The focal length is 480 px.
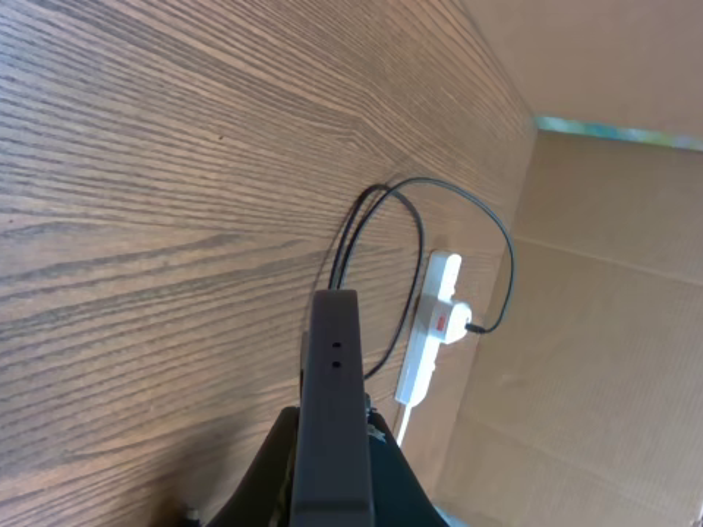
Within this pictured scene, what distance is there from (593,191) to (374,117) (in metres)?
0.627

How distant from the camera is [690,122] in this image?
682mm

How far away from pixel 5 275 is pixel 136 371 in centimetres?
9.2

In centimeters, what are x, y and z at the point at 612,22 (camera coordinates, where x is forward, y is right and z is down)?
(46.2, 25.2, -23.3)

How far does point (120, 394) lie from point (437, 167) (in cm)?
40.9

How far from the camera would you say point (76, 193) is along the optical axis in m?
0.205

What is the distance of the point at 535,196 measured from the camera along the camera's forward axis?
0.916 meters

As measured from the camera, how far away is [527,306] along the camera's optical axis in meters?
0.924

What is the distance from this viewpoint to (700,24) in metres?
0.430

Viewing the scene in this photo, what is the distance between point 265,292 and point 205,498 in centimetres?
15.7

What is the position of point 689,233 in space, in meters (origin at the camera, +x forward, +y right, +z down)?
(0.798, 0.560, -0.050)

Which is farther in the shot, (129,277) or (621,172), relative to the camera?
(621,172)

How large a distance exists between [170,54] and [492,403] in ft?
2.963

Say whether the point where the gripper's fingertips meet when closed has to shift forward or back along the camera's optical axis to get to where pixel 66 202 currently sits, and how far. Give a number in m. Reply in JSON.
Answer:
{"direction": "forward", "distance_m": 0.107}

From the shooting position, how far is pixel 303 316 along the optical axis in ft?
1.280

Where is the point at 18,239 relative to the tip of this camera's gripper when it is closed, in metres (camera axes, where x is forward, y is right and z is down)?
(0.094, -0.133, -0.044)

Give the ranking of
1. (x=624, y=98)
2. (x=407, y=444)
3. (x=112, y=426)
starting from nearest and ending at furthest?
(x=112, y=426) < (x=624, y=98) < (x=407, y=444)

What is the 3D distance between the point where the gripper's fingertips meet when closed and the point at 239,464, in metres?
0.310

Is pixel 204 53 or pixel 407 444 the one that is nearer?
pixel 204 53

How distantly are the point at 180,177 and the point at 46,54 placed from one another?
0.083 m

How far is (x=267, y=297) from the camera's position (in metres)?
0.341

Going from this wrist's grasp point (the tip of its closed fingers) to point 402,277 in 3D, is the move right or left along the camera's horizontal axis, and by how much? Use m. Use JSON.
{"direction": "right", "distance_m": 0.060}

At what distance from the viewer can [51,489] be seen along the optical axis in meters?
0.232

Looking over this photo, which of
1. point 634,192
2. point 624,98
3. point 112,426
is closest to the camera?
point 112,426

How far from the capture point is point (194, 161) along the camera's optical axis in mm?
255

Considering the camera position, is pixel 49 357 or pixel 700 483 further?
pixel 700 483

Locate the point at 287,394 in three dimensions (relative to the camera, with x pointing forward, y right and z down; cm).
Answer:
(40.0, -5.4, 11.1)
